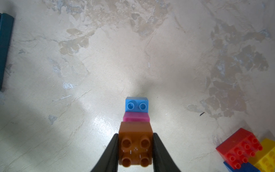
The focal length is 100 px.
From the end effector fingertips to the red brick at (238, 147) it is 20.9 centimetres.
